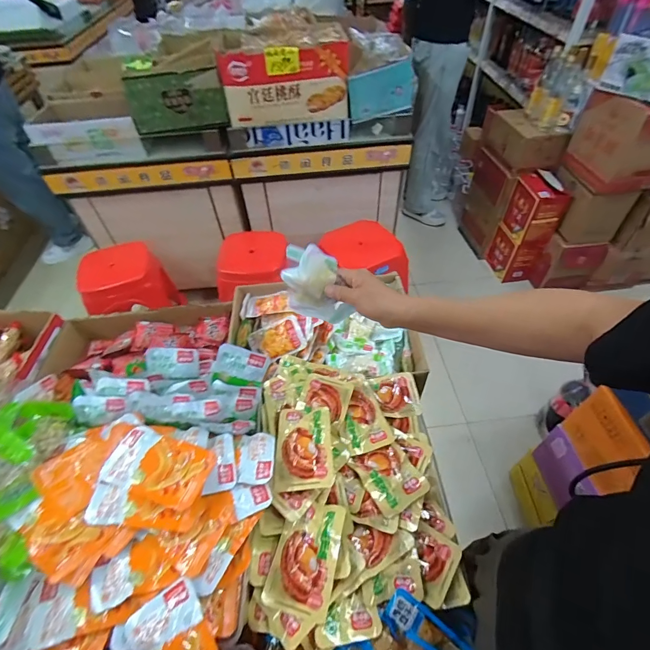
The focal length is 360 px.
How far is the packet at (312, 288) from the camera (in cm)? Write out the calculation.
Endpoints: (300, 247), (329, 323)
Real size ≈ 11.7 cm
Size in the image = √((329 − 300)² + (323 − 247)²) = 81 px
Distance = focal length × real size ÷ size in the image = 360 × 11.7 ÷ 81 = 52.0 cm
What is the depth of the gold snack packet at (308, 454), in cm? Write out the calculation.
Endpoints: (301, 410), (301, 491)
Real size ≈ 10.8 cm
Size in the image = 491 − 410 = 81 px
Distance = focal length × real size ÷ size in the image = 360 × 10.8 ÷ 81 = 48.0 cm
